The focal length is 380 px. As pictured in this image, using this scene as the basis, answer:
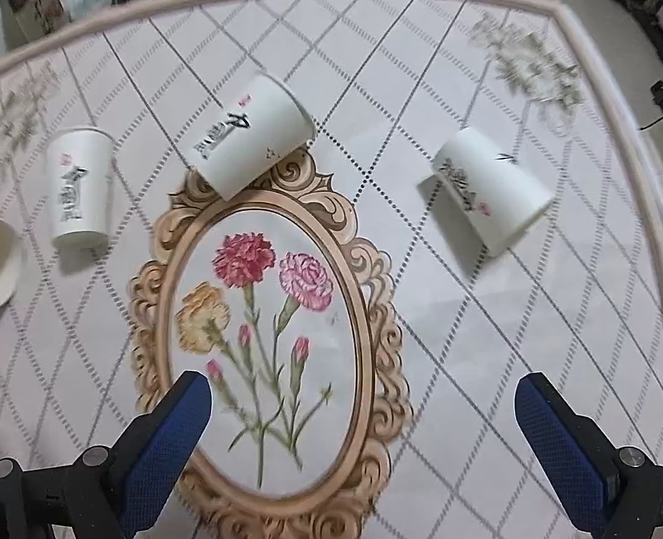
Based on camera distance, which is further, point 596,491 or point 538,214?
point 538,214

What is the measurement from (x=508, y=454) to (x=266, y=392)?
204 millimetres

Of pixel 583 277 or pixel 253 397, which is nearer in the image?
pixel 253 397

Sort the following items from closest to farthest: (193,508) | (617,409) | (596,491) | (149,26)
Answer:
(596,491) → (193,508) → (617,409) → (149,26)

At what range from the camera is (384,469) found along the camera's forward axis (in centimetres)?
25.9

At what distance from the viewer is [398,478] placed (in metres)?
0.258

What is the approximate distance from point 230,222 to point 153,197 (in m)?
0.079

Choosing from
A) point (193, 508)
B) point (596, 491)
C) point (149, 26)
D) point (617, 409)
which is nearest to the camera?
point (596, 491)

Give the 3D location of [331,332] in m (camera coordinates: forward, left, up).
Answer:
(0.284, 0.000, -0.048)

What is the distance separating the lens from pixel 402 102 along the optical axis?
0.335 meters

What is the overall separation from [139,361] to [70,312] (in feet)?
0.280

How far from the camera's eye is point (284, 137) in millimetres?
269

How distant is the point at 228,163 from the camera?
260 mm

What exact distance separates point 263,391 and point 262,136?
0.187m

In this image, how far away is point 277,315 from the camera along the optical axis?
11.18 inches

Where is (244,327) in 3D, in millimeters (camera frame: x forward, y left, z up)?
(282, 66, -44)

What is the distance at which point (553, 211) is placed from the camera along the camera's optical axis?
0.316m

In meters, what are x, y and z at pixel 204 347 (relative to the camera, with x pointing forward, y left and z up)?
(0.278, 0.099, -0.059)

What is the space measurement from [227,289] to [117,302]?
0.100 metres

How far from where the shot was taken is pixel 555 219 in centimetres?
31.3

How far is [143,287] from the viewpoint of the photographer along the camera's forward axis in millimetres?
286

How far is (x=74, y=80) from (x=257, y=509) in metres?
0.488

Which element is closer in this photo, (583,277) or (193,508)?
(193,508)
